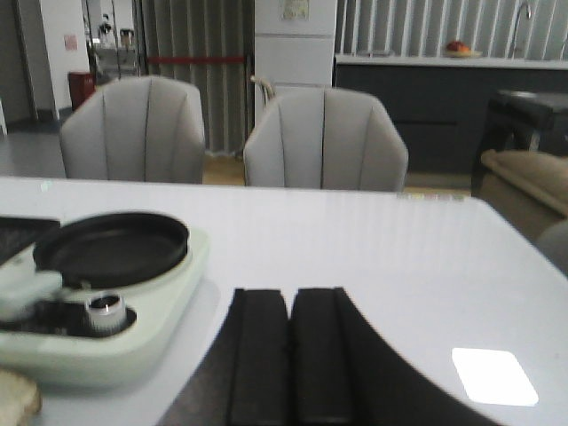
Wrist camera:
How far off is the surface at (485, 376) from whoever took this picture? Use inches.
16.7 in or so.
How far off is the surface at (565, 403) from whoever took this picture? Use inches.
15.5 in or so.
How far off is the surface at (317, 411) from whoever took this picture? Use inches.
3.0 in or so.
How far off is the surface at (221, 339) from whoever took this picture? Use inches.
3.6 in or so.
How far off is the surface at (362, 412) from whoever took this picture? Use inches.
2.9 in or so.
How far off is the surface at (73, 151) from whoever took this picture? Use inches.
58.8 in or so.
